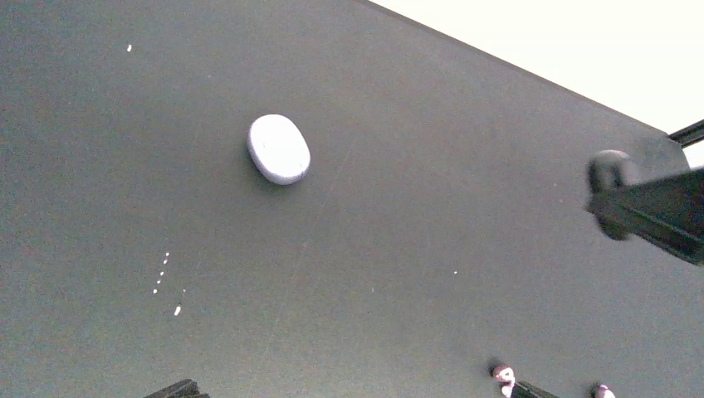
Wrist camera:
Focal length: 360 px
Q1. Tell me how far into the scene point (142, 42) sits, measured from the camera.
A1. 12.3 inches.

Q2. What depth would a depth sensor at the camera report for point (295, 351)?
A2. 10.6 inches, roughly.

Q3. Where along the depth axis is point (250, 299), counting from the camera?
A3. 10.7 inches, roughly.

Q4. Would point (170, 285) be more than 4 inches from the camera in this shot? Reply YES or NO.
A4. YES

Q5. How far away does point (170, 380) sit from the point where this was shot?
A5. Maybe 9.1 inches.

